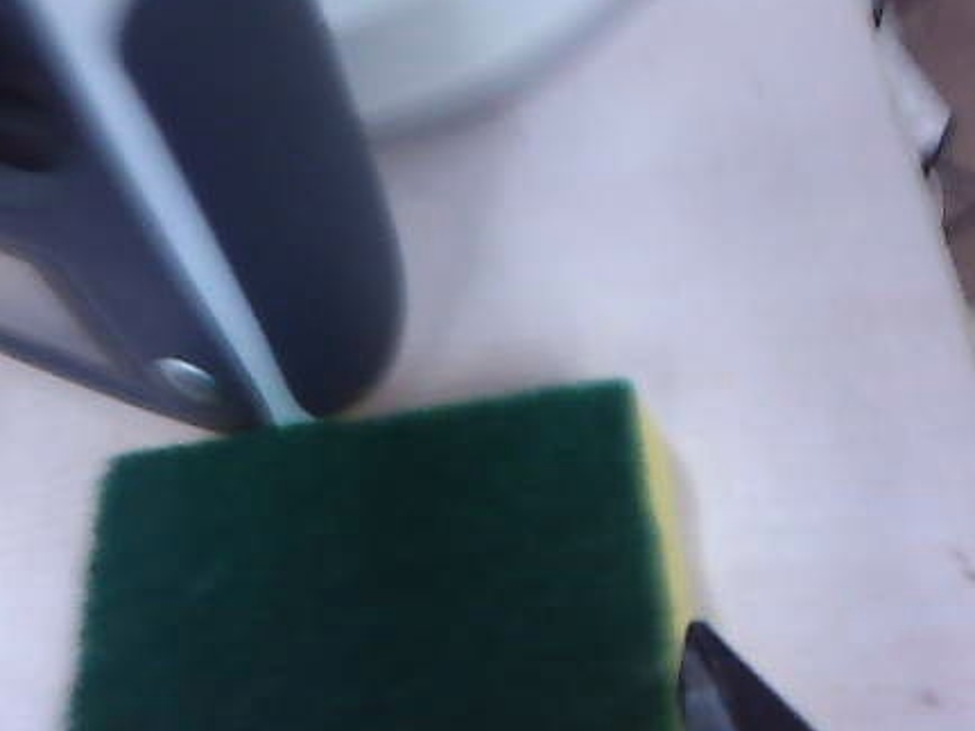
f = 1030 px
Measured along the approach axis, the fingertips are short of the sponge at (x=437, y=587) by 2.0 inches.
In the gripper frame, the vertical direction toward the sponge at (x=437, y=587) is down.
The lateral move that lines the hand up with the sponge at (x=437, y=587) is 0.7 inches right.
